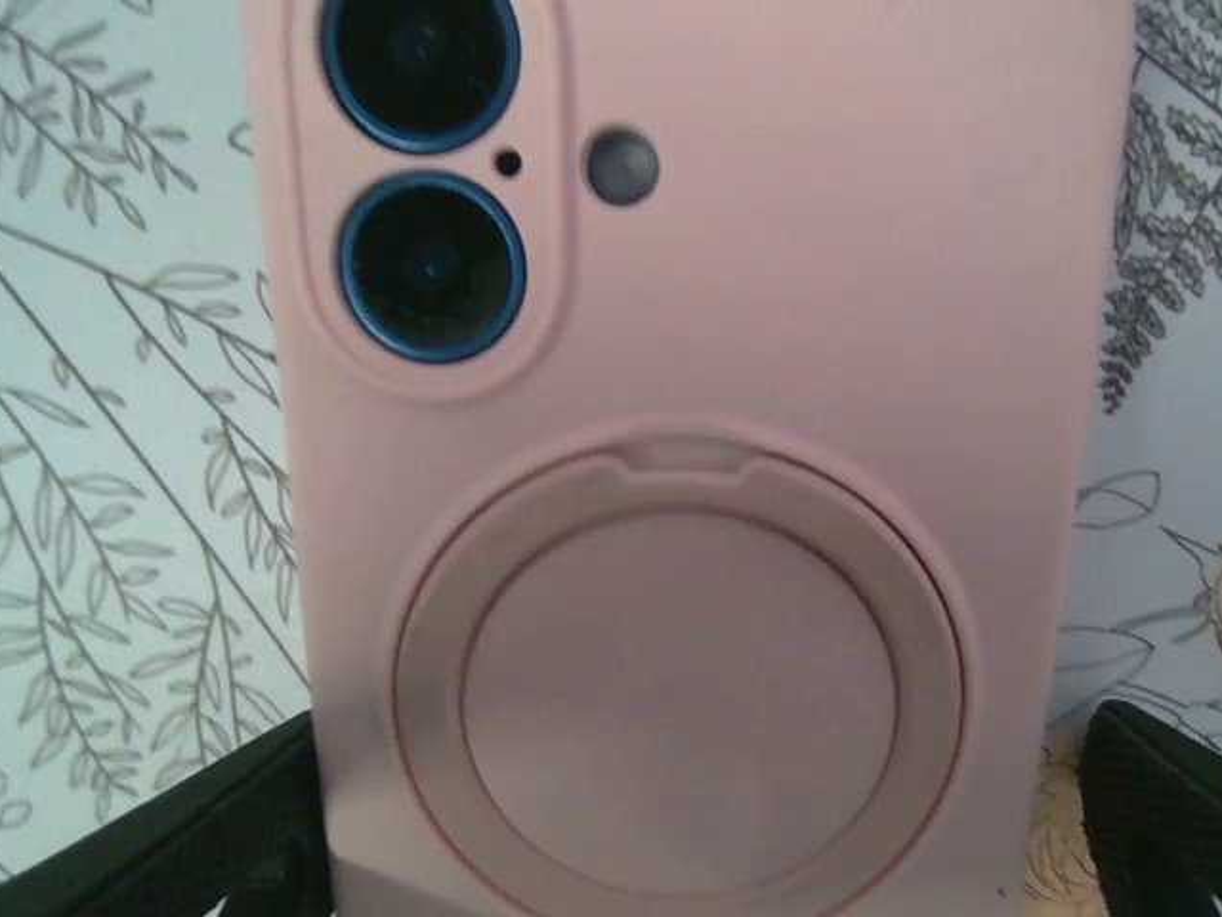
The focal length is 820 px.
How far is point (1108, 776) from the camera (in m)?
0.089
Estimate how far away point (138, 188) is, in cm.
8.1
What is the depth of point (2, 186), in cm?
8.1
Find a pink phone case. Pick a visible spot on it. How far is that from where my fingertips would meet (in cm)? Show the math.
Where the fingertips would meet: at (724, 757), depth ≈ 9.5 cm
Pink phone case: at (684, 526), depth ≈ 7.6 cm
Ahead = object depth - fingertip depth = 7.6 - 9.5 = -1.9 cm
Right of the fingertips ≈ -0.4 cm
Down from the fingertips ≈ -2.8 cm
Total distance = sqrt(ahead^2 + right^2 + down^2) = sqrt((-1.9)^2 + (-0.4)^2 + (-2.8)^2) = 3.4 cm
